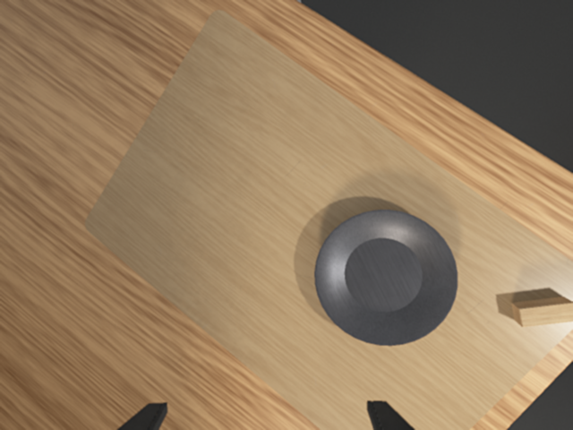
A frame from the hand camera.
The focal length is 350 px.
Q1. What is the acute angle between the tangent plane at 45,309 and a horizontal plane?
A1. 0°.

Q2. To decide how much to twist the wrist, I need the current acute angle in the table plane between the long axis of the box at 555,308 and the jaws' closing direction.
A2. 11°.

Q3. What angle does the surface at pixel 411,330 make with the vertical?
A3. 62°.

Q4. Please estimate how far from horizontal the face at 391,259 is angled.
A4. 0°.

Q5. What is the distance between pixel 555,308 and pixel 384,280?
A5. 18.4cm.

